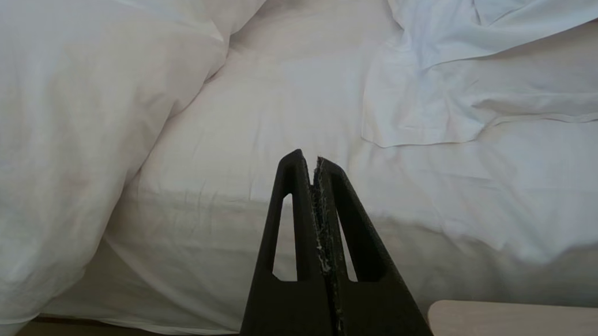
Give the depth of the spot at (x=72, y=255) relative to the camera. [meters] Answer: The distance from the camera to the spot at (x=72, y=255) is 0.295 m.
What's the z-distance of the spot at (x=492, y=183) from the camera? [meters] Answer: From the viewpoint of this photo, the spot at (x=492, y=183) is 0.358 m away.
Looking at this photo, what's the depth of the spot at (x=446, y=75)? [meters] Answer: From the lens, the spot at (x=446, y=75) is about 0.400 m away.
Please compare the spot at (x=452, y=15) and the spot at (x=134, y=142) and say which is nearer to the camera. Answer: Checking the spot at (x=452, y=15) against the spot at (x=134, y=142), the one with less depth is the spot at (x=134, y=142).
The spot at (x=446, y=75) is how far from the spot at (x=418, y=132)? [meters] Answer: Going straight from the spot at (x=418, y=132) to the spot at (x=446, y=75) covers 0.072 m.
